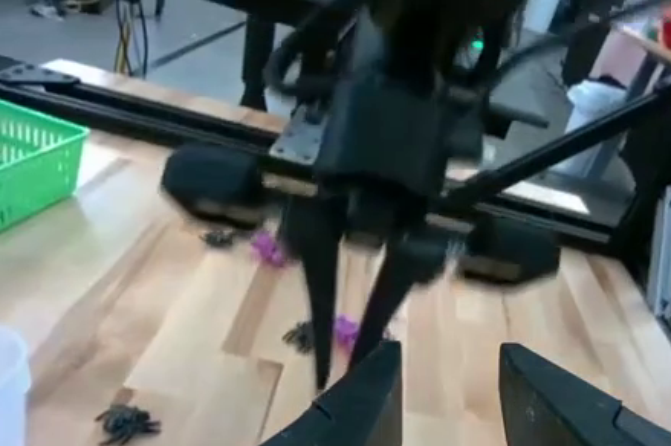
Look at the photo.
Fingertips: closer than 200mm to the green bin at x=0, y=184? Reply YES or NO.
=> NO
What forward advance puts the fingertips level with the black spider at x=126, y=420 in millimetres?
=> Still 130mm.
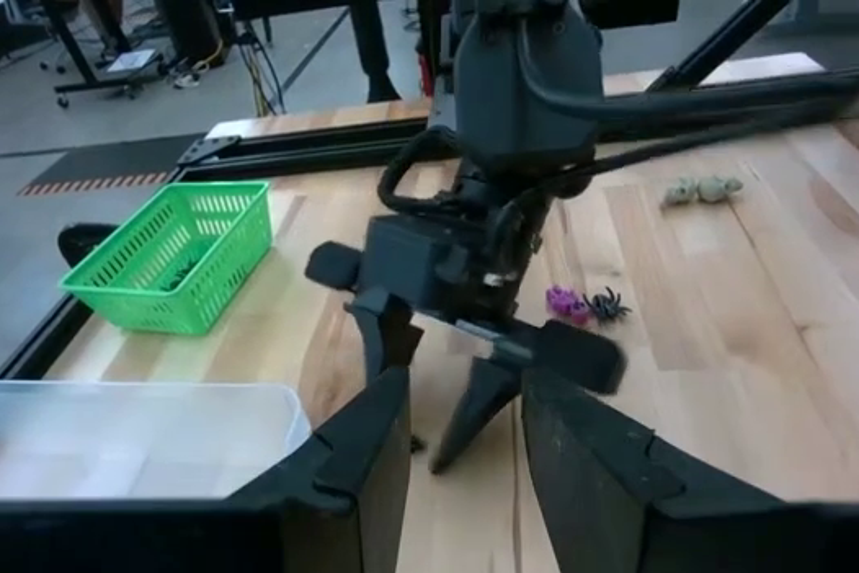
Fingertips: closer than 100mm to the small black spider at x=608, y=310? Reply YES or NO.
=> NO
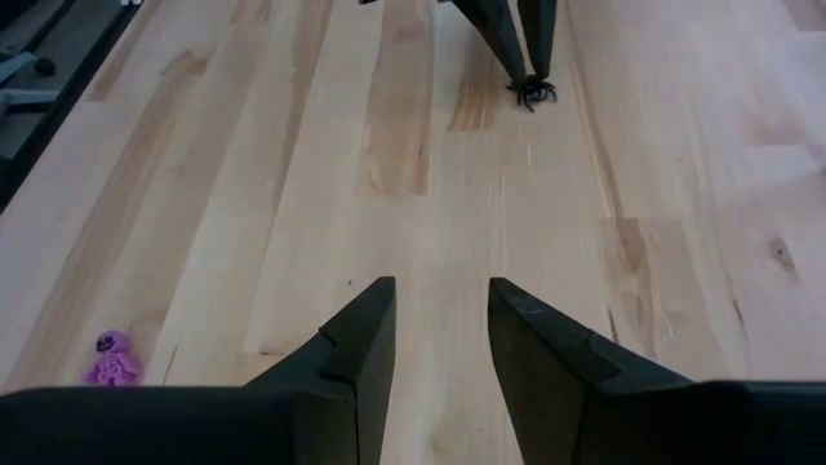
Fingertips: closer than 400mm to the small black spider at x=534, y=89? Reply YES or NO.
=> YES
